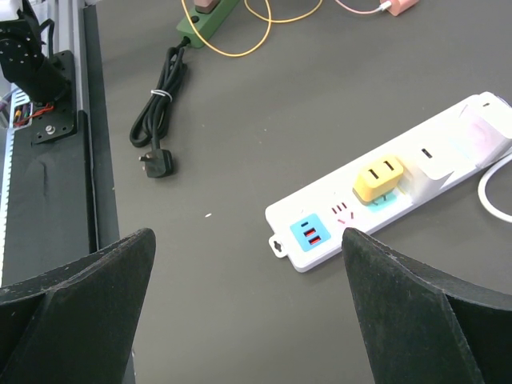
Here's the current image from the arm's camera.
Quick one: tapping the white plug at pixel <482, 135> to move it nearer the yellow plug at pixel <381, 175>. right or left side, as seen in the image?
right

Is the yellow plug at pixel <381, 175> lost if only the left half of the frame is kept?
yes

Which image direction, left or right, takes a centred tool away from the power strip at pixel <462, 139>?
left

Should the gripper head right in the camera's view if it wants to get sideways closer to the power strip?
yes

